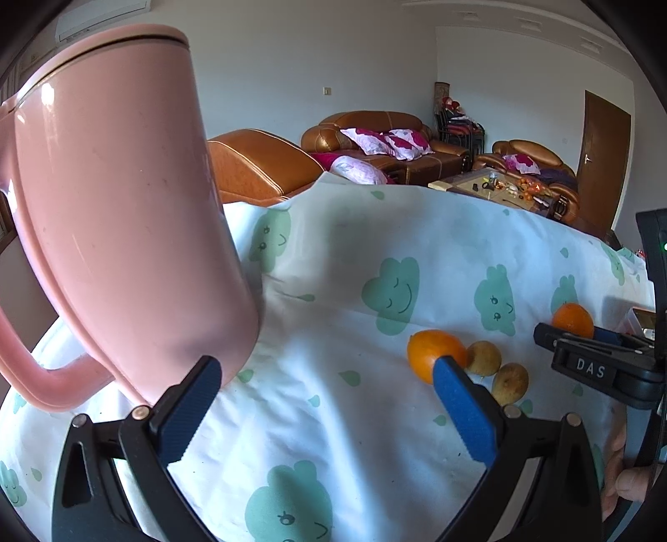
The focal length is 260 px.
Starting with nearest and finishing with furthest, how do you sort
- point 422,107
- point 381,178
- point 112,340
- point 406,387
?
point 112,340
point 406,387
point 381,178
point 422,107

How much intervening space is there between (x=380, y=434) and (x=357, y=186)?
0.201m

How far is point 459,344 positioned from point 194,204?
6.67 inches

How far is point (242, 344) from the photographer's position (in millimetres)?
168

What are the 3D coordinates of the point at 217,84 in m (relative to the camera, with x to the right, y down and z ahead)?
(-0.877, -1.623, 1.443)

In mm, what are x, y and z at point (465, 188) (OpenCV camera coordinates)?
(914, -637, 1408)

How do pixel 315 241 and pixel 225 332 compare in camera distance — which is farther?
pixel 315 241

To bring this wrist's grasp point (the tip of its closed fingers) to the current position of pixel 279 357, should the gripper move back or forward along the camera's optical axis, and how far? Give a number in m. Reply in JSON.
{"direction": "forward", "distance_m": 0.038}

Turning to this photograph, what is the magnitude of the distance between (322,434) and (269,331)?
8.9cm

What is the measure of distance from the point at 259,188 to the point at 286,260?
83.9cm

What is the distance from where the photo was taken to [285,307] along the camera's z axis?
0.613ft

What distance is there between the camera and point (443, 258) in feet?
0.653

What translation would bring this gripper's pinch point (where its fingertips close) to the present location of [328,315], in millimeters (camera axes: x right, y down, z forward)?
(2, -13, 58)

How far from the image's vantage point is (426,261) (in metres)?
0.199

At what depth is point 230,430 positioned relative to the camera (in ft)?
0.418

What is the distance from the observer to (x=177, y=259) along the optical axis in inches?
4.28

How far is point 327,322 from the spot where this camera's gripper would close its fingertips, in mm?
52

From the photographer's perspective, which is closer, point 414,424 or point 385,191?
point 414,424

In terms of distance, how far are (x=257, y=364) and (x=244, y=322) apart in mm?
30

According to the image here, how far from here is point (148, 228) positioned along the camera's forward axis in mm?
90

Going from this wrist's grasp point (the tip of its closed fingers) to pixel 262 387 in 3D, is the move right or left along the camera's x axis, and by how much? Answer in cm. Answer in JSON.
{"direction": "left", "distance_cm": 4.0}

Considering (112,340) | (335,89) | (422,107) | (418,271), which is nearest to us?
(112,340)

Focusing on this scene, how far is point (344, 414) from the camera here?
128mm

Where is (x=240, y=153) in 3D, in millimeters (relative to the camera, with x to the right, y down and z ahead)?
(-355, -549, 921)

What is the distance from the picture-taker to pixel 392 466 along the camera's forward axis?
0.349ft

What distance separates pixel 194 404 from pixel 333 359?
94mm

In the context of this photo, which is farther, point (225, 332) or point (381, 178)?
point (381, 178)
